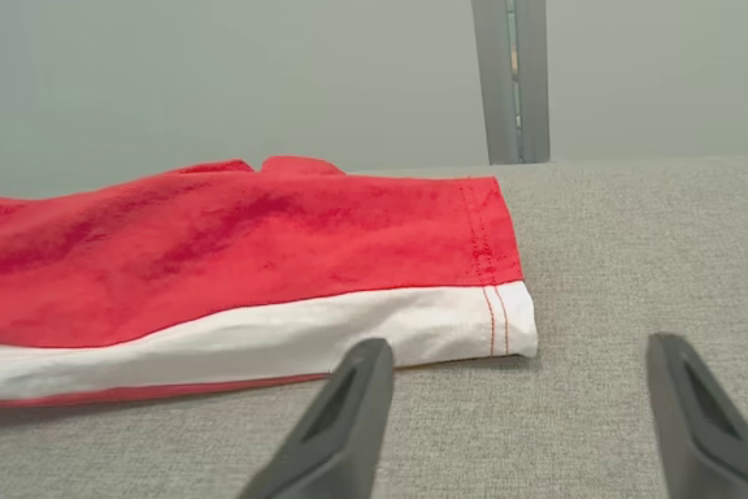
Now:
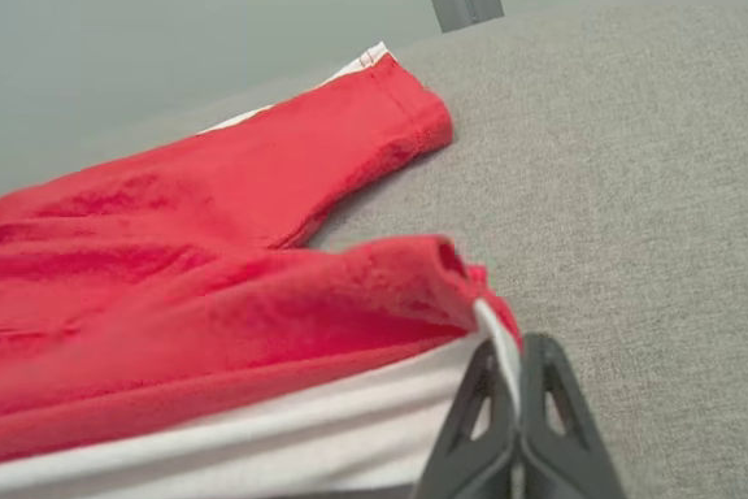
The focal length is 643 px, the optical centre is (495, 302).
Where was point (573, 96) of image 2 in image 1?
[671, 283]
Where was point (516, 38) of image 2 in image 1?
[601, 197]
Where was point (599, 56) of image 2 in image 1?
[692, 241]
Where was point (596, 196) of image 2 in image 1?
hidden
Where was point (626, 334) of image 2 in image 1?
out of view
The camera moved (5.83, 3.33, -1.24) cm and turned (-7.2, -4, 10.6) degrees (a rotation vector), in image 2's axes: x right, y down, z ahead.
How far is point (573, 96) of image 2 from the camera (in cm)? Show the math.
Match in image 1: (671, 283)
Lens distortion: small
Corrected for the turn = (671, 283) rotated by (7.2, 4, -10.6) degrees = (709, 163)
Shift in x = 709 - 573 = 136 px
Pixels from centre = 709 - 495 = 214 px
Depth = (focal length * move right - pixels from centre * move ahead) / shift = (643 * 5.83 - 214 * (-1.24)) / 136 = (3748.69 - (-265.36)) / 136 = 4014.05 / 136 = 29.5 cm
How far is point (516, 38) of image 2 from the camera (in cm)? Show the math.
Match in image 1: (601, 197)
Lens distortion: small
Corrected for the turn = (601, 197) rotated by (7.2, 4, -10.6) degrees = (622, 87)
Shift in x = 622 - 516 = 106 px
Pixels from centre = 622 - 495 = 127 px
Depth = (focal length * move right - pixels from centre * move ahead) / shift = (643 * 5.83 - 127 * (-1.24)) / 106 = (3748.69 - (-157.48)) / 106 = 3906.17 / 106 = 36.9 cm
